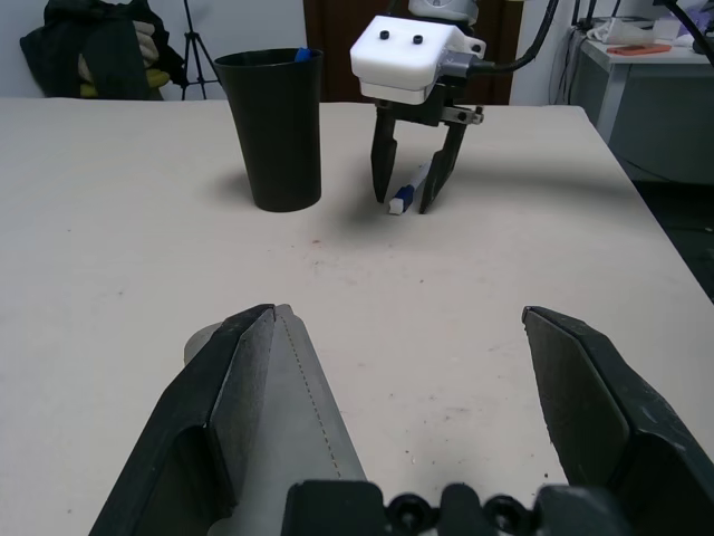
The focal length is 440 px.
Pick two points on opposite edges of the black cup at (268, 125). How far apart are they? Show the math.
Physical size ~ 13.3 cm
Endpoints: (268, 50), (268, 210)
Size in pixels = 210 - 50 = 160 px
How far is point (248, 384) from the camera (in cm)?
9.9
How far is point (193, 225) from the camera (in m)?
0.358
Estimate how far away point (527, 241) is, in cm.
31.1
